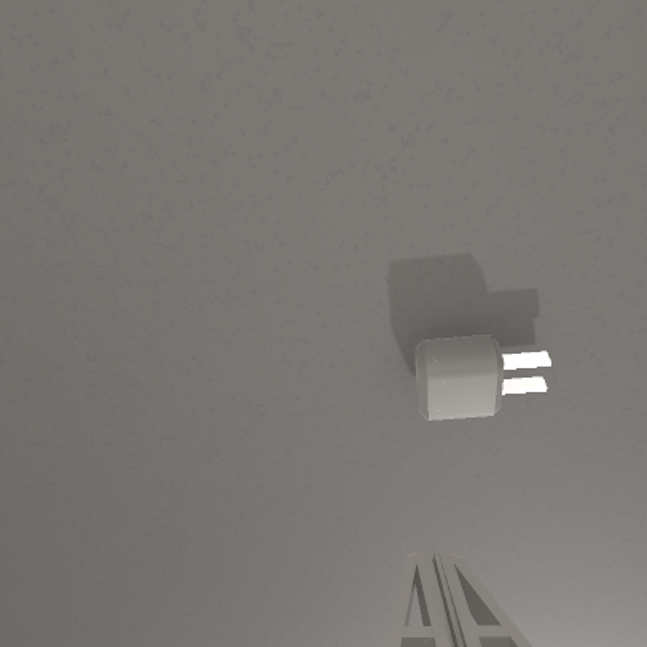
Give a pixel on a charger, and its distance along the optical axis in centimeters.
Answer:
[469,376], 19.8 centimeters

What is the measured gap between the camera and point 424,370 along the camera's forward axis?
0.200m

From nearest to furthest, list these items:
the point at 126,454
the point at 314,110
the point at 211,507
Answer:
the point at 314,110 < the point at 126,454 < the point at 211,507

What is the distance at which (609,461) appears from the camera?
254 millimetres

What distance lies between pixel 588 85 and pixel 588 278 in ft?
0.212

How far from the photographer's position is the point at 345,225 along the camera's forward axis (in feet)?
0.610

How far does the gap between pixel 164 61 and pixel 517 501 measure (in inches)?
9.49

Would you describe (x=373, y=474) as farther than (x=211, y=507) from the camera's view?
No

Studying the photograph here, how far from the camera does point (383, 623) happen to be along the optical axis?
1.186 ft

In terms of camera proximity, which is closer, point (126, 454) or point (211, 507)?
point (126, 454)

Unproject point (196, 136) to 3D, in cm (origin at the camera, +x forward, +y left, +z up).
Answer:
(17.0, 3.7, 5.5)

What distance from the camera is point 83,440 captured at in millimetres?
256

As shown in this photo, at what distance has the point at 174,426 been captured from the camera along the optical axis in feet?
0.813

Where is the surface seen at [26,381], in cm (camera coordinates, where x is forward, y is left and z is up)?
(23.4, 12.2, -2.4)

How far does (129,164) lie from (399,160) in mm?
81

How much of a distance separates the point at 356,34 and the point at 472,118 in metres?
0.040

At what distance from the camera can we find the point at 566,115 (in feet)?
0.535

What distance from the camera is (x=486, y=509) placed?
0.917ft
